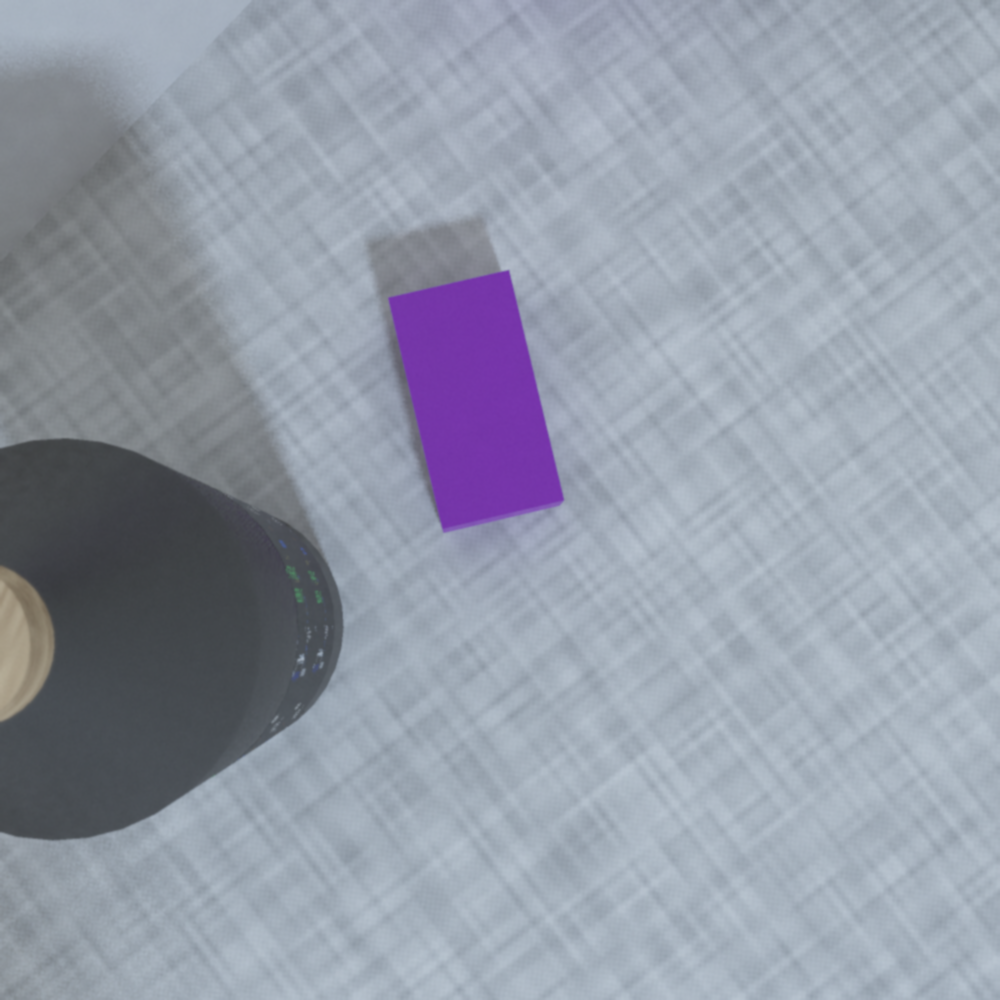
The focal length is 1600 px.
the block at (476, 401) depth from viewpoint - 559 mm.
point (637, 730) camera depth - 582 mm.
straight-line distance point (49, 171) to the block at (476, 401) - 172 mm.
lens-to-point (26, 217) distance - 579 mm.
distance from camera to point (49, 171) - 565 mm.
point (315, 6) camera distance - 598 mm.
